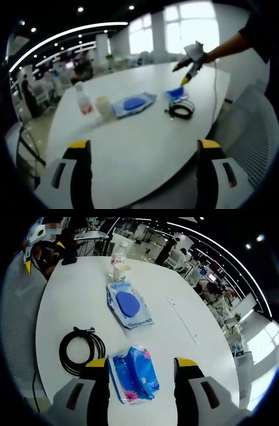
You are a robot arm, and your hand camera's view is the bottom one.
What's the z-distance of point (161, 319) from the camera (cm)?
35.4
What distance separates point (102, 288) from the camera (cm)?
32.5
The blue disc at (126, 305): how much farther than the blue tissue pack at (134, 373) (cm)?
13.1
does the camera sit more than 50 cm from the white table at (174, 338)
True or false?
False
